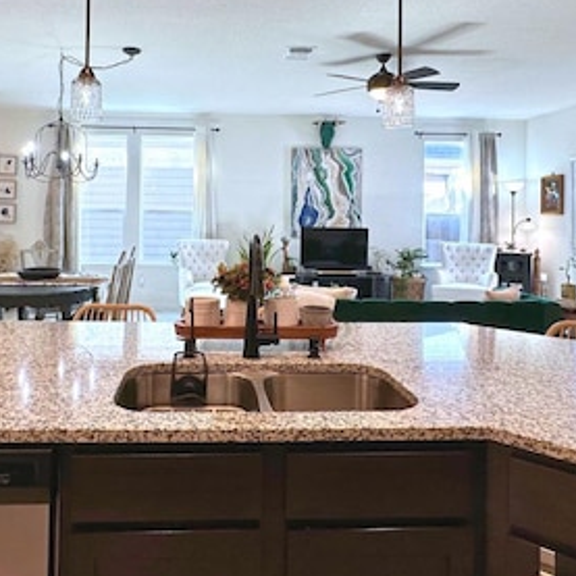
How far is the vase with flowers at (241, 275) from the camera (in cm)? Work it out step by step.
Edges: (260, 237), (260, 306)
Real size: about 23.6 cm
Size in pixels = 306 - 237 = 69 px
Focal length: about 590 px
Depth = focal length * real size / size in pixels = 590 * 23.6 / 69 = 201.8 cm
